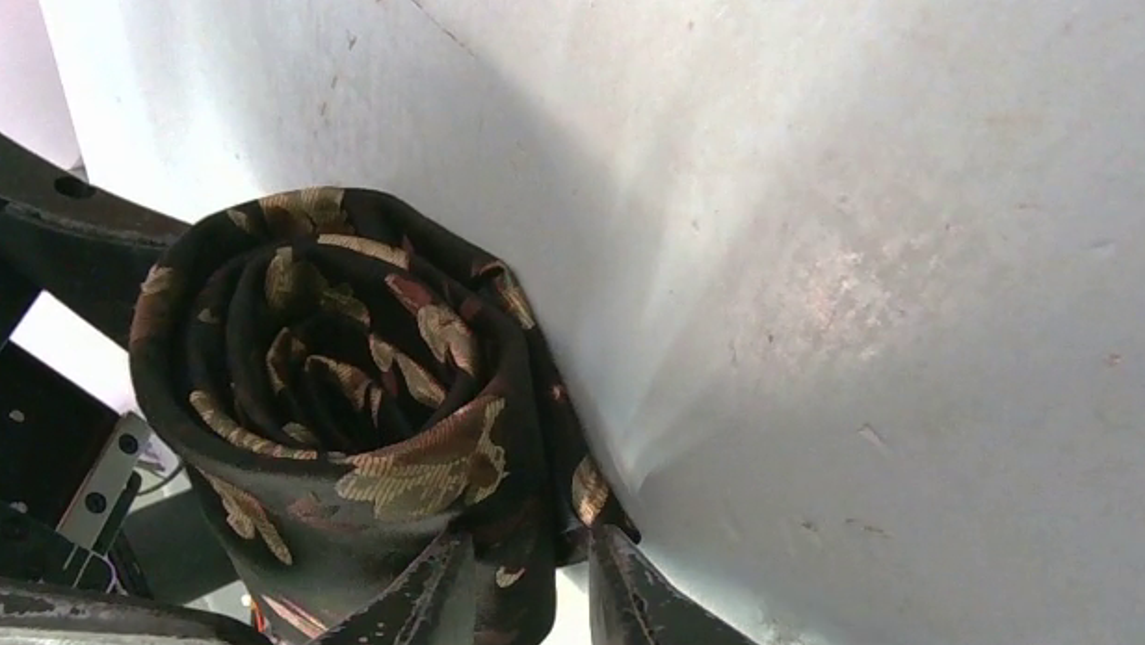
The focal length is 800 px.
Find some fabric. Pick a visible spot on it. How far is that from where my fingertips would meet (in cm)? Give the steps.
Where the fingertips would meet: at (528, 536), depth ≈ 14.9 cm
Fabric: at (354, 396), depth ≈ 15.1 cm
Forward = object depth − fingertip depth = 15.1 − 14.9 = 0.2 cm
Right of the fingertips ≈ -3.3 cm
Down from the fingertips ≈ -2.6 cm
Distance = √(forward² + right² + down²) = √(0.2² + (-3.3)² + (-2.6)²) = 4.2 cm
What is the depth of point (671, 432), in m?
0.129
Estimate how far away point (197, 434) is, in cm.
13.2
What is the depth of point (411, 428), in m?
0.147
